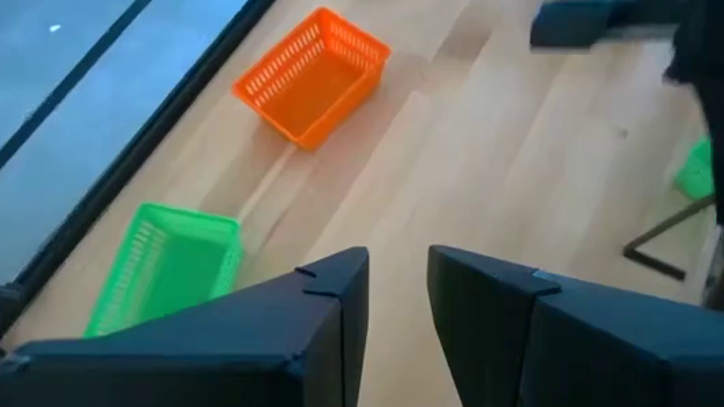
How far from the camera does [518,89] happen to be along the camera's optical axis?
0.524m

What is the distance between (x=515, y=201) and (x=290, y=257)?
249 mm

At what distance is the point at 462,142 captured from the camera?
506 mm

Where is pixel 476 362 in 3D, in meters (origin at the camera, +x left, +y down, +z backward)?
(-0.020, 0.029, -0.080)

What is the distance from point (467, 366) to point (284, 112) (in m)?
0.494

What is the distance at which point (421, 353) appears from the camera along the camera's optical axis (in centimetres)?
43.1

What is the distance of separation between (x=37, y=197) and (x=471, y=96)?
1.642m

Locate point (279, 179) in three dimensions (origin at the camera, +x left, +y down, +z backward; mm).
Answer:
(96, -28, -511)

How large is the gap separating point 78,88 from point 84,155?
0.318 m

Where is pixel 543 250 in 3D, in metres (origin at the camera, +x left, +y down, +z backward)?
(-0.185, 0.048, -0.455)

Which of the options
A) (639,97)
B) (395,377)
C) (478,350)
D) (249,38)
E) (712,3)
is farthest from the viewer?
(249,38)

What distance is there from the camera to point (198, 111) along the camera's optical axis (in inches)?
21.84

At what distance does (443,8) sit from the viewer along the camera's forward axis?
58.0 cm

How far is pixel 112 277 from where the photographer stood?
1.398 feet

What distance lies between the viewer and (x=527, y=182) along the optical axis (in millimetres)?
482

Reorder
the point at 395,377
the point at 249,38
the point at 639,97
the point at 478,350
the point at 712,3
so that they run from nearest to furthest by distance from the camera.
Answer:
1. the point at 478,350
2. the point at 712,3
3. the point at 395,377
4. the point at 639,97
5. the point at 249,38

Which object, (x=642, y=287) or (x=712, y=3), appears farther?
(x=642, y=287)

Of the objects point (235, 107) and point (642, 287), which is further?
point (235, 107)

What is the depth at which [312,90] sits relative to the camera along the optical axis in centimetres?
55.1

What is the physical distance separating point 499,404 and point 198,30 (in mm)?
1956

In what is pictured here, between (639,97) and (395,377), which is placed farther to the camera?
(639,97)

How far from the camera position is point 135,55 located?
5.692ft

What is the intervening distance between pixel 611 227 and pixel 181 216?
44.5cm
